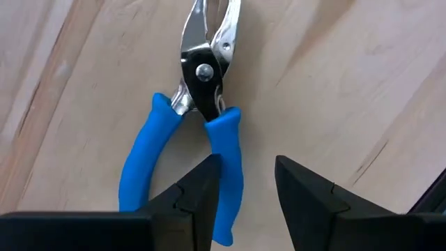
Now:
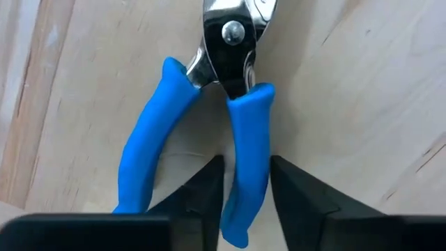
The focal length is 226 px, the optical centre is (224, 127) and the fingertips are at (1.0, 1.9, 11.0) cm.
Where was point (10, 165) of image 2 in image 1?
[5, 177]
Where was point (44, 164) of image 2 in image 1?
[39, 177]
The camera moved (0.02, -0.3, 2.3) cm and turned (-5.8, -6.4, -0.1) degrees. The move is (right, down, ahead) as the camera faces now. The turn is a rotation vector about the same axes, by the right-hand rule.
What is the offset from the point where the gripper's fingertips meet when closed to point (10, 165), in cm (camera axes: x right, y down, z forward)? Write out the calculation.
In image 1: (5, 177)
Lens distortion: small
Corrected for the turn = (5, 177) rotated by (5.8, 6.4, 0.1) degrees = (52, 150)
Shift in x = 52 - 10 = 42 px
Pixels from centre = 52 - 224 = -172 px
Depth = (focal length · move right - pixels from centre · move ahead) / shift = (226 · 0.02 - (-172) · 2.3) / 42 = (4.52 - (-395.6)) / 42 = 400.12 / 42 = 9.5 cm
Right of the camera ≈ -9.2 cm
Down from the camera ≈ 1.6 cm
From the fingertips = (right, down, depth) - fingertips = (-9.2, 1.6, 9.5) - (1.0, 1.9, 11.0) = (-10.2, -0.3, -1.5) cm
Would closing now pinch that exact spot? no
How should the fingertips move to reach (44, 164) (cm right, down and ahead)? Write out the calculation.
In image 1: (39, 177)
Lens distortion: small
Corrected for the turn = (39, 177) rotated by (5.8, 6.4, 0.1) degrees = (80, 150)
Shift in x = 80 - 44 = 36 px
Pixels from centre = 80 - 224 = -144 px
Depth = (focal length · move right - pixels from centre · move ahead) / shift = (226 · 0.02 - (-144) · 2.3) / 36 = (4.52 - (-331.2)) / 36 = 335.72 / 36 = 9.3 cm
Right of the camera = (x - centre x) · depth / focal length = (44 - 224) · 9.3 / 226 = -7.4 cm
Down from the camera = (y - centre y) · depth / focal length = (164 - 127) · 9.3 / 226 = 1.5 cm
From the fingertips = (right, down, depth) - fingertips = (-7.4, 1.5, 9.3) - (1.0, 1.9, 11.0) = (-8.4, -0.4, -1.7) cm
Would closing now pinch that exact spot? no
